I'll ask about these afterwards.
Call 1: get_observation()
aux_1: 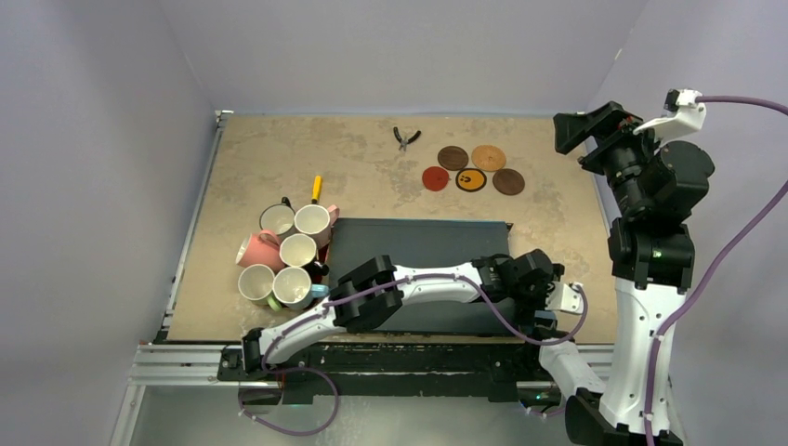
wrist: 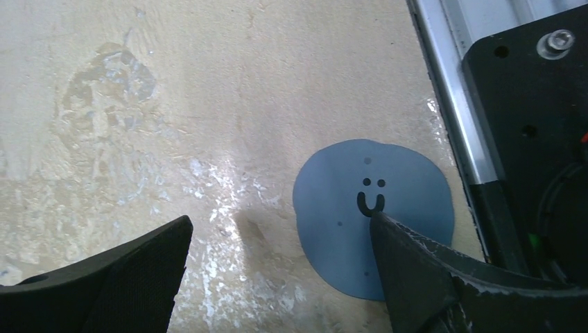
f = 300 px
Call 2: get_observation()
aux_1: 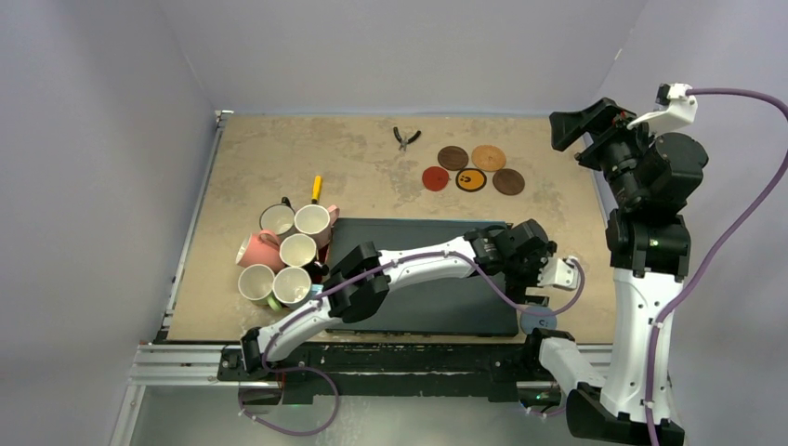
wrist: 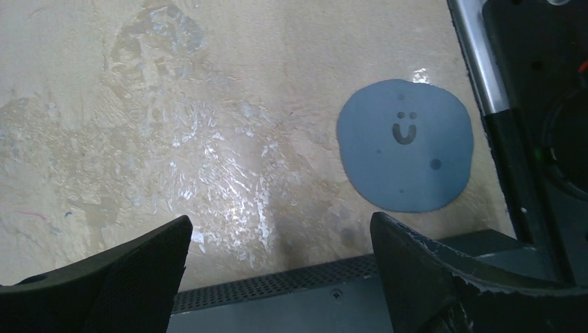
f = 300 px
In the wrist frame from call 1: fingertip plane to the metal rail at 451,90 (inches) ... 2.1
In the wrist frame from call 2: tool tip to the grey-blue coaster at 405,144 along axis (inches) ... 2.3
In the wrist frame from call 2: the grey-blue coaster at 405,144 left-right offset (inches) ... 3.0 right
